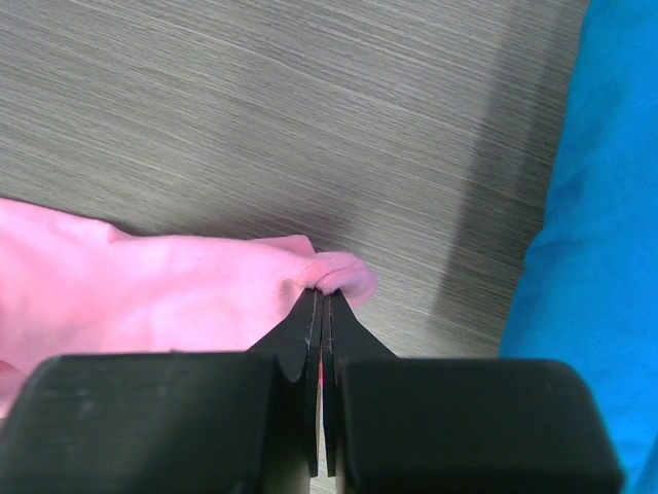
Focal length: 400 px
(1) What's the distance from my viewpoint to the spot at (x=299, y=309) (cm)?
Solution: approx. 11.5 centimetres
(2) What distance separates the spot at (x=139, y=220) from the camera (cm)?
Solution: approx. 29.2 centimetres
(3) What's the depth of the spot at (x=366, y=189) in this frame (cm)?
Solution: approx. 28.0 centimetres
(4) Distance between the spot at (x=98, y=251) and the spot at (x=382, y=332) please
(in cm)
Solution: approx. 21.4 centimetres
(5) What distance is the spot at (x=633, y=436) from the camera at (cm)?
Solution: approx. 18.0 centimetres
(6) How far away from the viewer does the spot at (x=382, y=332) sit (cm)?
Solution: approx. 29.0 centimetres
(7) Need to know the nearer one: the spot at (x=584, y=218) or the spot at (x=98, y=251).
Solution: the spot at (x=584, y=218)
